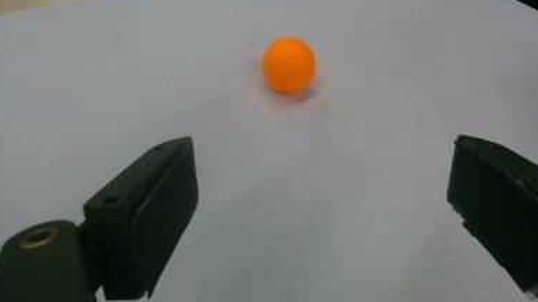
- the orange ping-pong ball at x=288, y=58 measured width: 3.8 centimeters
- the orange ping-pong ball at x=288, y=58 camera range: 21.3 centimeters
